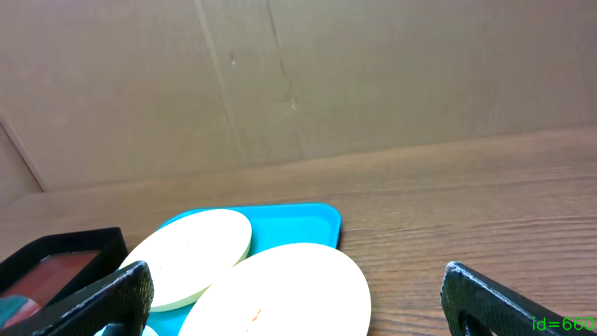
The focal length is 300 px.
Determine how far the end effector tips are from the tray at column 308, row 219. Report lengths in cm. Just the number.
35.5
